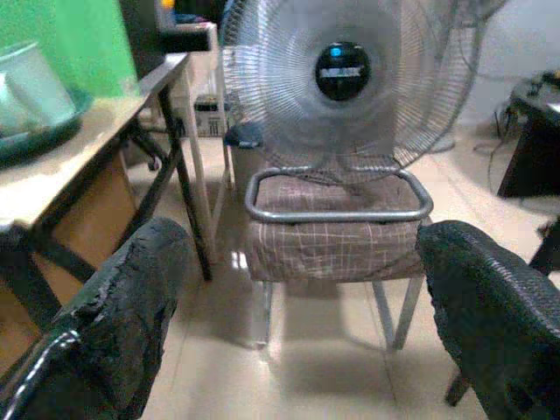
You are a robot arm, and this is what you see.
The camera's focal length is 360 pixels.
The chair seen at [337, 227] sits 71cm from the camera.
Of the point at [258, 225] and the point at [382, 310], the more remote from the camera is the point at [382, 310].
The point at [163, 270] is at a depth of 8cm.
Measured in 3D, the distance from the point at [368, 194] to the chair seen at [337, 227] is 13cm.
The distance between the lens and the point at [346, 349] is 91cm.
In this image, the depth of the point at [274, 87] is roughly 64cm.
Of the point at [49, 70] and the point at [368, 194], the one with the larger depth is the point at [368, 194].
